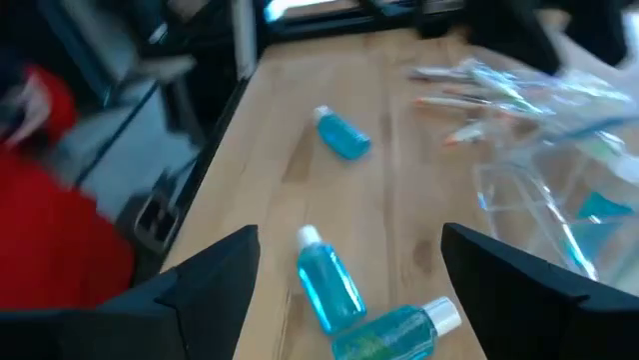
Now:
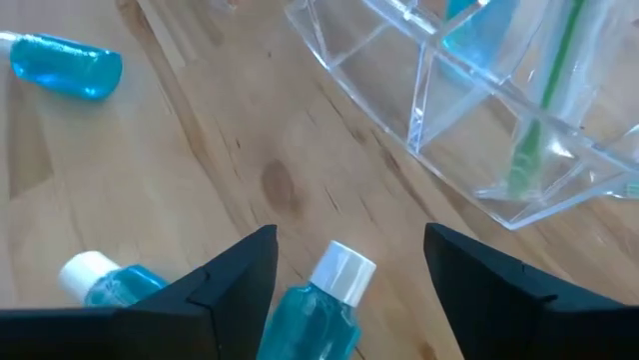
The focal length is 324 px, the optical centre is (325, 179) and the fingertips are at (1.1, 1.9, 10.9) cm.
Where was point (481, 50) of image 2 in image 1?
[587, 244]
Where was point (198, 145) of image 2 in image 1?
[388, 209]
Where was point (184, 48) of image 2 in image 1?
[405, 156]
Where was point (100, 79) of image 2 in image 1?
[354, 150]
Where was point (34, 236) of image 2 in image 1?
[283, 205]
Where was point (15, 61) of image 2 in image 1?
[320, 123]
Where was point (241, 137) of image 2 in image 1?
[413, 218]
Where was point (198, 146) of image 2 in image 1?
[388, 210]
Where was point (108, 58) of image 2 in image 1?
[363, 143]
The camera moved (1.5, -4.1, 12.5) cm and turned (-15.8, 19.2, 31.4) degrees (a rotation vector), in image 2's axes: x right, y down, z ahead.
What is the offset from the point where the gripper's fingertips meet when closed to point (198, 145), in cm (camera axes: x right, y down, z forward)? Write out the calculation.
Match in image 1: (388, 209)
Lens distortion: small
With the camera's turn undone = (388, 209) rotated by (15.8, -19.2, -31.4) degrees = (265, 114)
Parallax in x = 265 − 198 = 67 px
Pixels from centre = 265 − 325 = -60 px
Depth = (focal length × move right − pixels from centre × move ahead) / parallax = (324 × 1.5 − (-60) × 12.5) / 67 = (486 − (-750)) / 67 = 1236 / 67 = 18.4 cm
Right of the camera = (x − centre x) × depth / focal length = (198 − 325) × 18.4 / 324 = -7.2 cm
Down from the camera = (y − centre y) × depth / focal length = (145 − 179) × 18.4 / 324 = -1.9 cm
From the fingertips = (right, down, depth) − fingertips = (-7.2, -1.9, 18.4) − (1.1, 1.9, 10.9) = (-8.3, -3.8, 7.5) cm
Is that point where the fingertips would close? no
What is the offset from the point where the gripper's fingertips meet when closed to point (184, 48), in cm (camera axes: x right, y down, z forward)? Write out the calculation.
Match in image 1: (405, 156)
Lens distortion: small
With the camera's turn undone = (405, 156) rotated by (15.8, -19.2, -31.4) degrees = (251, 56)
Parallax in x = 251 − 184 = 67 px
Pixels from centre = 251 − 325 = -74 px
Depth = (focal length × move right − pixels from centre × move ahead) / parallax = (324 × 1.5 − (-74) × 12.5) / 67 = (486 − (-925)) / 67 = 1411 / 67 = 21.1 cm
Right of the camera ≈ -9.3 cm
Down from the camera ≈ -8.6 cm
From the fingertips = (right, down, depth) − fingertips = (-9.3, -8.6, 21.1) − (1.1, 1.9, 10.9) = (-10.4, -10.5, 10.2) cm
Is that point where the fingertips would close? no
